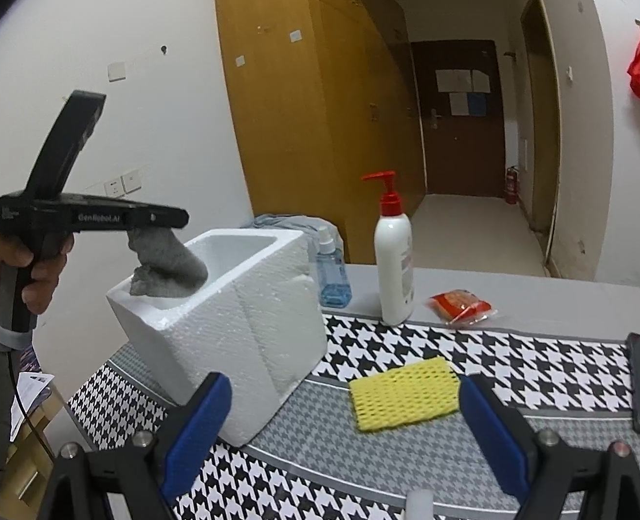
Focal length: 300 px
> Camera-to-sock located at (169, 266) range, in cm?
25.3 cm
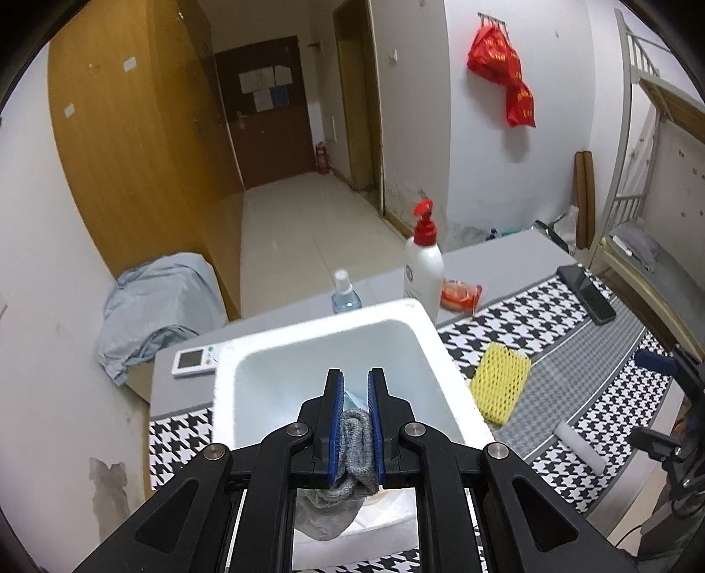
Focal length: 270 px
> Camera-to-bunched grey sock located at (355, 437) range, in cm?
9.3 cm
